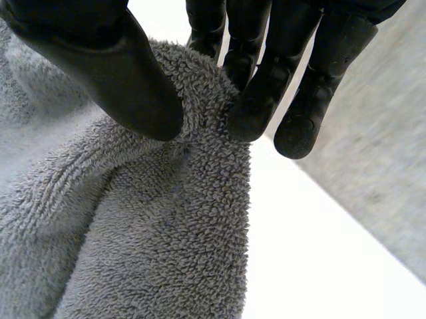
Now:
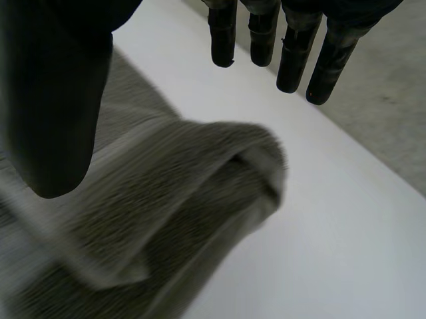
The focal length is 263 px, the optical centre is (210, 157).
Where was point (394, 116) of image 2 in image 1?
out of view
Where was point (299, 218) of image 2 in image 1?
out of view
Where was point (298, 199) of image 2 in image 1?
out of view
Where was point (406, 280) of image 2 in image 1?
out of view
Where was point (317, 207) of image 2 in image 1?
out of view
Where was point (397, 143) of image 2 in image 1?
out of view
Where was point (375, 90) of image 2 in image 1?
out of view
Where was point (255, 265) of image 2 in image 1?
out of view
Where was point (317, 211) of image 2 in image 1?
out of view
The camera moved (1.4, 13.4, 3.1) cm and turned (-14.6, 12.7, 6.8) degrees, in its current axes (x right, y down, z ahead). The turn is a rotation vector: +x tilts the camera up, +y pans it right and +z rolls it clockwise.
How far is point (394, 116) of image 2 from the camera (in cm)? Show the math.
In image 1: out of view, so can't triangulate
Depth ≈ 56.4 cm
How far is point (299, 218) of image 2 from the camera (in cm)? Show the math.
In image 1: out of view, so can't triangulate
Depth ≈ 36.3 cm
